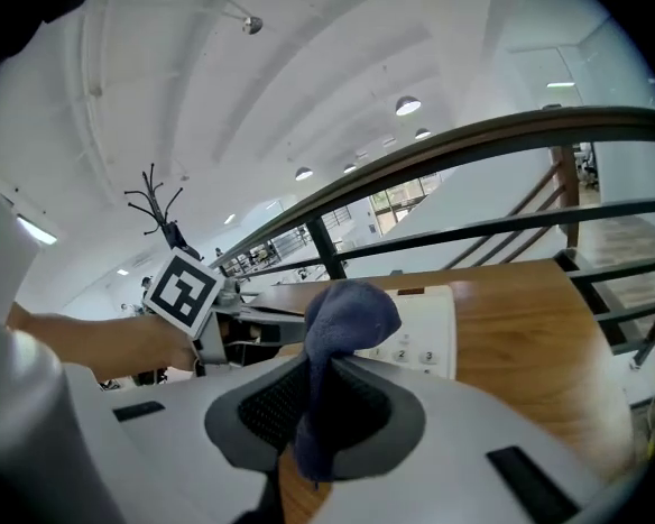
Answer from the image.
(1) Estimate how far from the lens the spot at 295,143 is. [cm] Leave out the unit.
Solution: 512.0
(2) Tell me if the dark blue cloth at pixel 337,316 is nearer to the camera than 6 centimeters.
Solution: no
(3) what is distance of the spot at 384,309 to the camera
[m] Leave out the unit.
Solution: 0.110
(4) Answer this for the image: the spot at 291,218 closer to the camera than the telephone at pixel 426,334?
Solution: no
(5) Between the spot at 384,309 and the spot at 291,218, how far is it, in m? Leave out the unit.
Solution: 0.627
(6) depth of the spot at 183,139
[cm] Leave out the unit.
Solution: 263.4
